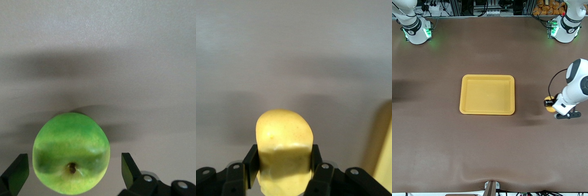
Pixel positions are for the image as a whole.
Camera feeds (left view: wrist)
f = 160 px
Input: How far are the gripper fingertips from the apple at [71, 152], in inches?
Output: Distance is 0.9 inches.
